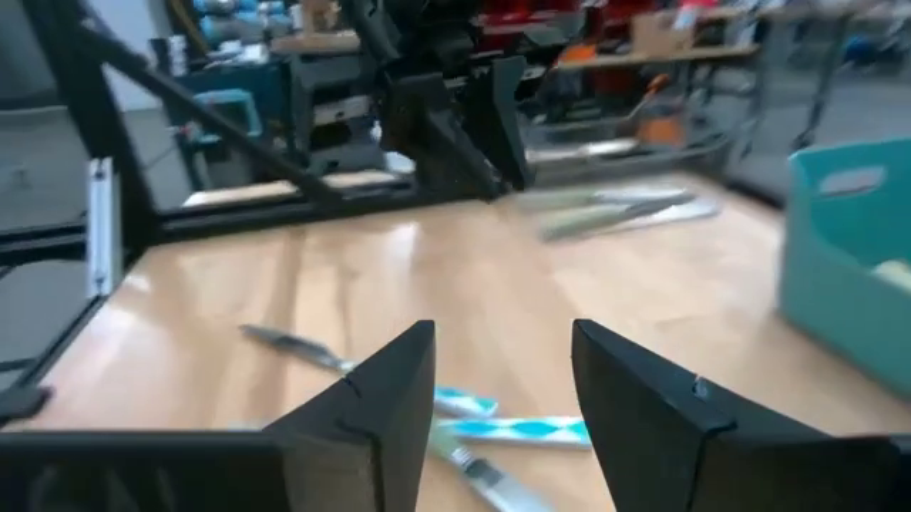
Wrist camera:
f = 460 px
Distance the end effector must still advance to come level with the white-and-teal diamond-patterned handle near [548, 431]?
[a] 4.9 in
[b] 8.8 in
[a]

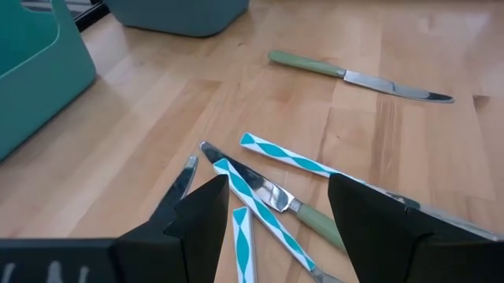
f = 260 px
Distance the end effector must still advance to come level with the green-handled knife near [370, 82]?
[a] 4.0 in
[b] 8.8 in
[b]

